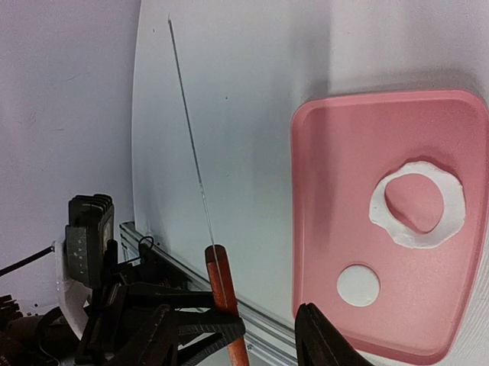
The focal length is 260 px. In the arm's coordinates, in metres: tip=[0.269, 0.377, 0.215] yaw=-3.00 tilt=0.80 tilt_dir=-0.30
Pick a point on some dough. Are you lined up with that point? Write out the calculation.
Dough: at (417, 204)
Where the gripper would land if lowered straight down: (379, 210)
Gap right in the picture ≈ 0.040 m
Gap up in the picture ≈ 0.009 m
Picture right, in the arm's axes = (cos(yaw), sin(yaw)) = (cos(-3.00), sin(-3.00)) = (-0.990, -0.141)
Picture up, in the arm's axes = (-sin(yaw), cos(yaw)) = (0.141, -0.990)
Move = gap right * picture right + gap up * picture up = 0.040 * (-0.990, -0.141) + 0.009 * (0.141, -0.990) = (-0.038, -0.015) m
Goal = tip + move = (0.269, 0.377) + (-0.038, -0.015) = (0.231, 0.362) m
Length of the move = sqrt((-0.038)^2 + (-0.015)^2) = 0.041 m
Lined up (within 0.02 m)? 0.041 >= 0.02, so no
